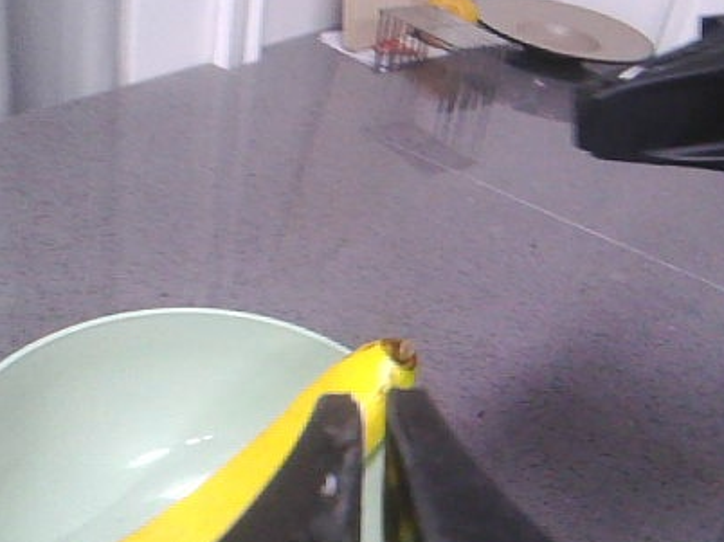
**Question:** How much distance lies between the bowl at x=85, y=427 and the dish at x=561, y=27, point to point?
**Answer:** It's about 96.0 centimetres.

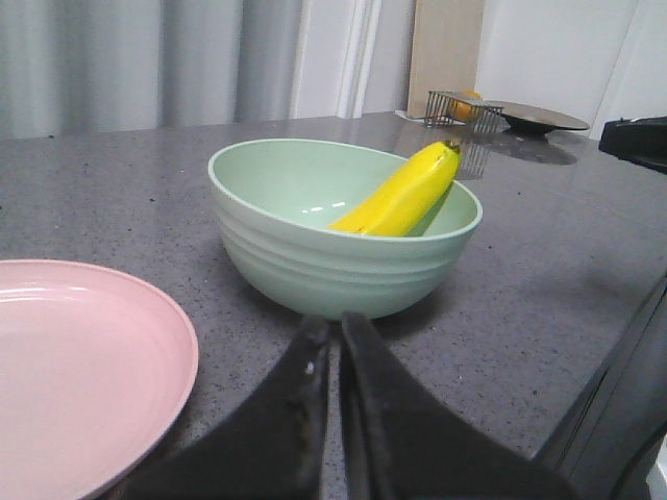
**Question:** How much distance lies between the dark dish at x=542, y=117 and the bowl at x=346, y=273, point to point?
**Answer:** It's about 106.4 centimetres.

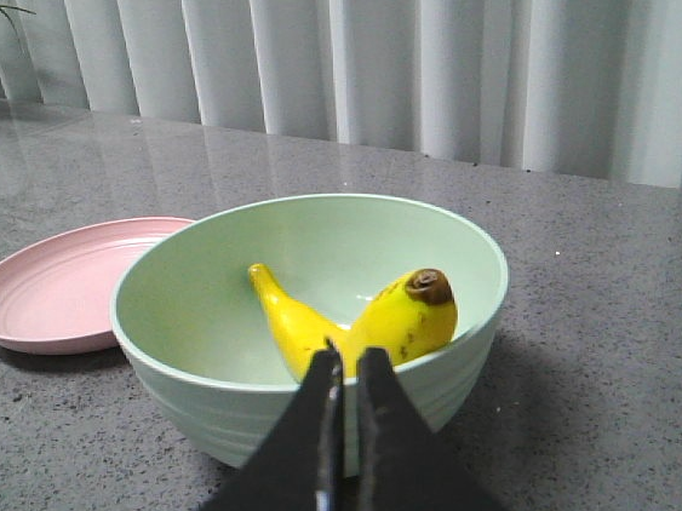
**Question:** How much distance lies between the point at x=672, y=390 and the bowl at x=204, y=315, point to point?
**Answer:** It's about 27.4 centimetres.

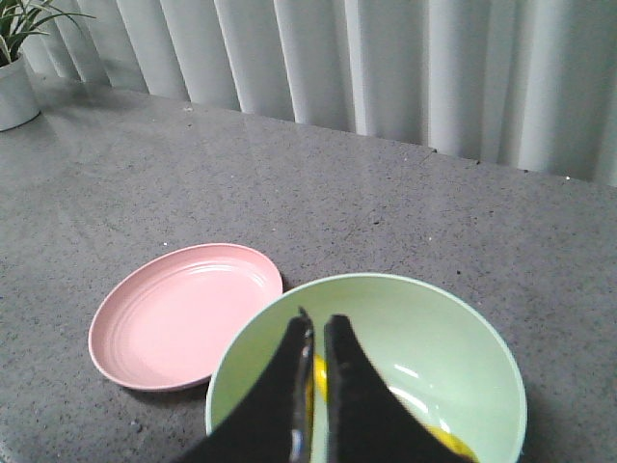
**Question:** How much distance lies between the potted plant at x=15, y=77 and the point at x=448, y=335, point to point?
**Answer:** It's about 113.0 centimetres.

